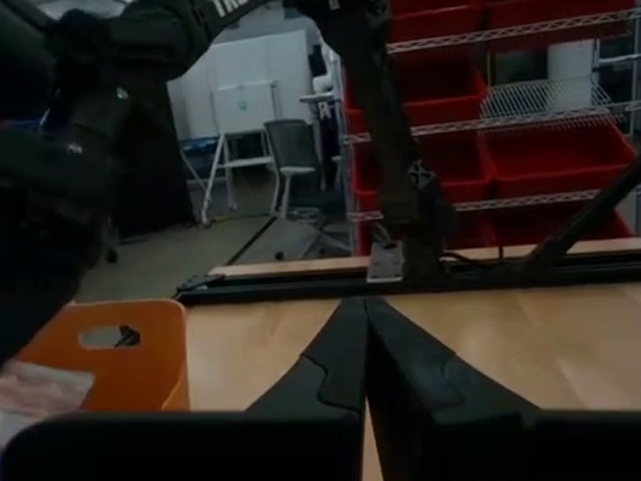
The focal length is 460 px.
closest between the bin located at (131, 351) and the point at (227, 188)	bin located at (131, 351)
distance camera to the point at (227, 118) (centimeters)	469.4
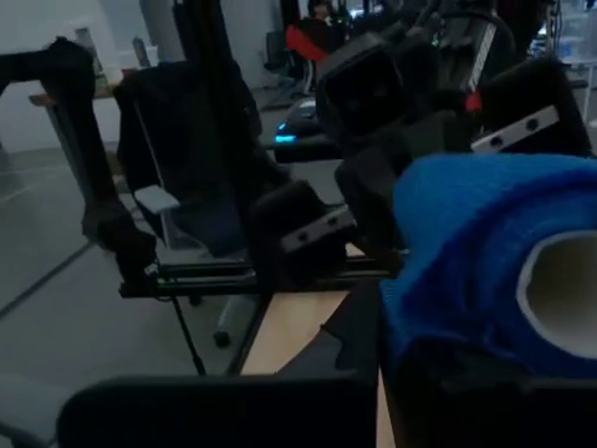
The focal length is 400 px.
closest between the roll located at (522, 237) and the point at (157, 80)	roll located at (522, 237)
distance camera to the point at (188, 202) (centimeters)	176.5
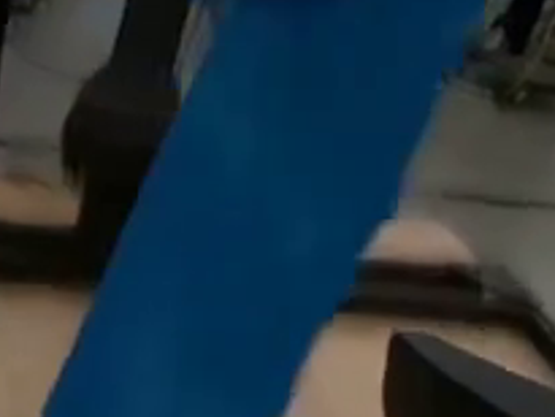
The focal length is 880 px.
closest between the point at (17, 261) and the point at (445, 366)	point at (445, 366)
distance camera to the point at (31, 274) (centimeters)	65.5
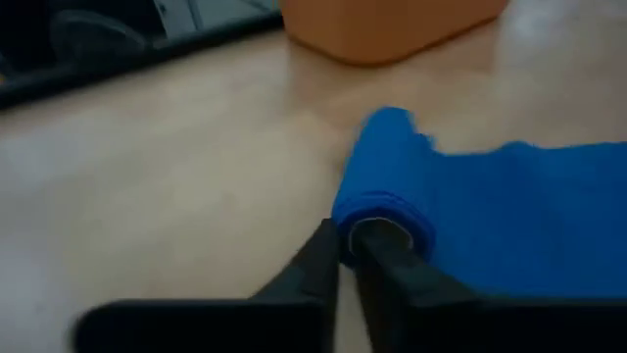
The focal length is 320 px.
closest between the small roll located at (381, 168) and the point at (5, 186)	small roll located at (381, 168)
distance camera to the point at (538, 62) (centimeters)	30.4
